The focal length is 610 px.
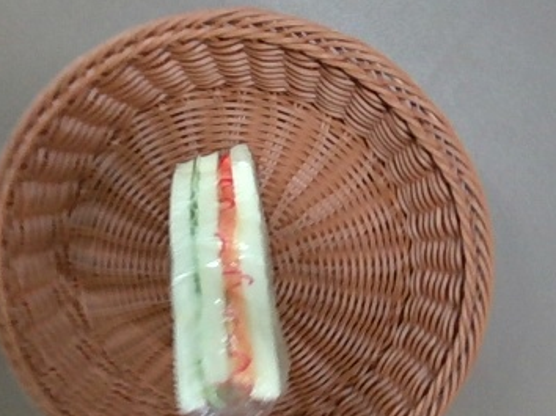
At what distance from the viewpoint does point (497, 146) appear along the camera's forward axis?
384 millimetres

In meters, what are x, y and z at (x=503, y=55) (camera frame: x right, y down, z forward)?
(0.131, -0.088, 0.377)

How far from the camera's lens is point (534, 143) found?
1.259 ft

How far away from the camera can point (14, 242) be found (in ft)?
1.170

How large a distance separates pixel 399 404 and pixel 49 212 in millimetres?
245

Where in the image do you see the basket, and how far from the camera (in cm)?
(390, 208), 37.9 cm

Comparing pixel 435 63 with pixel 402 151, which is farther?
pixel 435 63

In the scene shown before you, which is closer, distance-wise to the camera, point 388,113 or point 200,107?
point 388,113

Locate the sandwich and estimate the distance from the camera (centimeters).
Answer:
(228, 288), 30.1 centimeters

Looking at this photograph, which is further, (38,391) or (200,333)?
(38,391)

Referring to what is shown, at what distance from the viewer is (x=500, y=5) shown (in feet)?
1.224

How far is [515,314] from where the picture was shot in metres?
0.399

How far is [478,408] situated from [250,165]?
22.9 cm

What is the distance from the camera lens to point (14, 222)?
0.354 meters

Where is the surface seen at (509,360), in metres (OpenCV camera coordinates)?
(0.153, 0.101, 0.404)

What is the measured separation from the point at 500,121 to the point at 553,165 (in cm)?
4.3

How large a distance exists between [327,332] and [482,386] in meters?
0.115

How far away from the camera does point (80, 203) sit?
1.262ft

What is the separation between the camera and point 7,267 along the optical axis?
35.4cm
